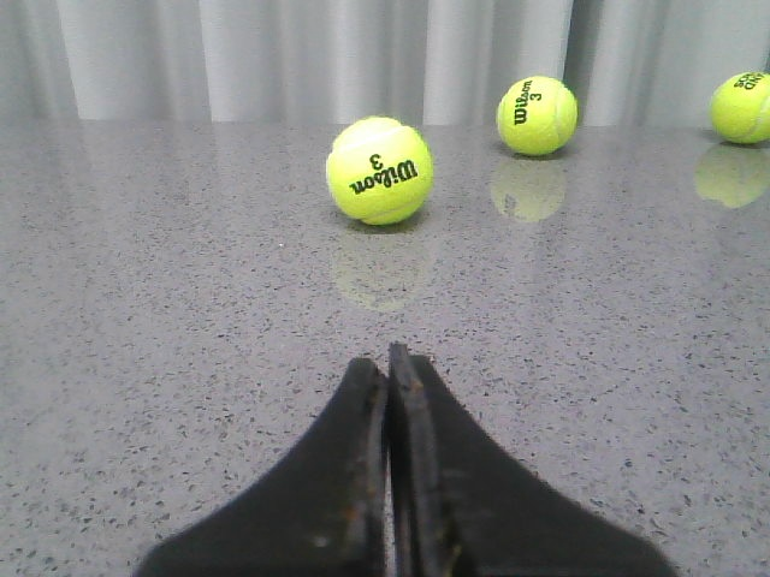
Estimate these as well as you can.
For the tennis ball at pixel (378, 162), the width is 7 cm.
